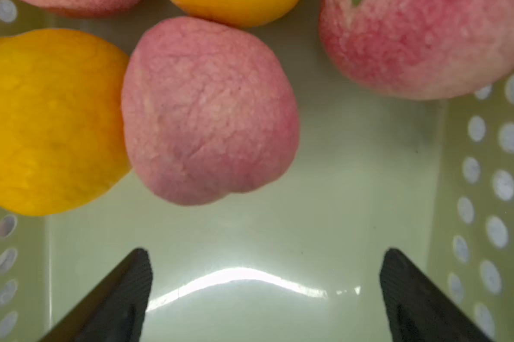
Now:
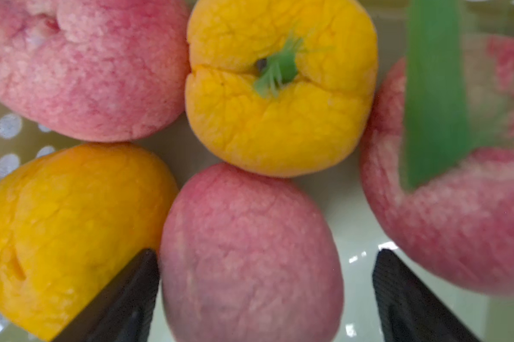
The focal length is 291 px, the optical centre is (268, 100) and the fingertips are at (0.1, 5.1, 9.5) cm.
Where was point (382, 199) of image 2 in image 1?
[336, 29]
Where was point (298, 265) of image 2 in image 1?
[246, 69]
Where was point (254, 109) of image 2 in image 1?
out of view
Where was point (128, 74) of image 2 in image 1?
out of view
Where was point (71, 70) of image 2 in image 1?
out of view
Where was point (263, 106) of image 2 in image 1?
out of view
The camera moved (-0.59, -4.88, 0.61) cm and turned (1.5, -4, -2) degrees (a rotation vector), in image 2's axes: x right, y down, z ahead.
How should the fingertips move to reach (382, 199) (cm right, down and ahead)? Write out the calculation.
Match in image 1: (336, 29)
Lens distortion: small
Without the rotation = (336, 29) rotated by (-1.5, 4, 2) degrees = (360, 39)
Parallax in y = 39 - 199 = -160 px
Pixels from centre = 39 - 100 = -61 px
Depth = (focal length · move down - pixels from centre · move ahead) / parallax = (291 · (-4.88) - (-61) · 0.61) / (-160) = (-1420.08 - (-37.21)) / (-160) = -1382.87 / (-160) = 8.6 cm
Right of the camera = (x - centre x) · depth / focal length = (382 - 268) · 8.6 / 291 = 3.4 cm
Down from the camera = (y - centre y) · depth / focal length = (199 - 100) · 8.6 / 291 = 2.9 cm
From the fingertips = (right, down, depth) - fingertips = (3.4, 2.9, 8.6) - (0.1, 5.1, 9.5) = (3.3, -2.2, -0.9) cm
Is that point where the fingertips would close? no
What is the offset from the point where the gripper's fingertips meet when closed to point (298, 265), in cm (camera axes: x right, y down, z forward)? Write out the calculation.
Match in image 1: (246, 69)
Lens distortion: small
Without the rotation = (246, 69) rotated by (-1.5, 4, 2) degrees = (267, 76)
Parallax in y = 76 - 265 = -189 px
Pixels from centre = 76 - 100 = -24 px
Depth = (focal length · move down - pixels from centre · move ahead) / parallax = (291 · (-4.88) - (-24) · 0.61) / (-189) = (-1420.08 - (-14.64)) / (-189) = -1405.44 / (-189) = 7.4 cm
Right of the camera ≈ 0.8 cm
Down from the camera ≈ 4.0 cm
From the fingertips = (right, down, depth) - fingertips = (0.8, 4.0, 7.4) - (0.1, 5.1, 9.5) = (0.7, -1.1, -2.1) cm
Is that point where the fingertips would close? no
